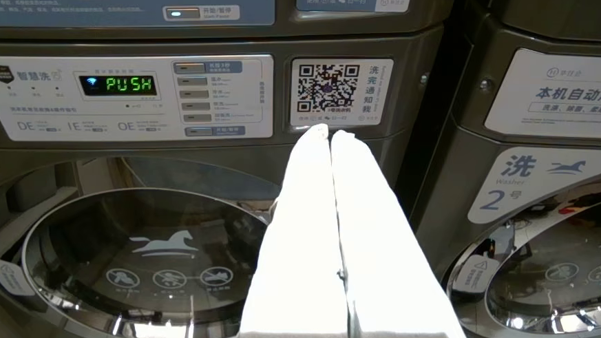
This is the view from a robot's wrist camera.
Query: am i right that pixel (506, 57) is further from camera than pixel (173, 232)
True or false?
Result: False
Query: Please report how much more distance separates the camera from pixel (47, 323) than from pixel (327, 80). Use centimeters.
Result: 33.8
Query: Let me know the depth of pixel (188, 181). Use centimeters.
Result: 55.2
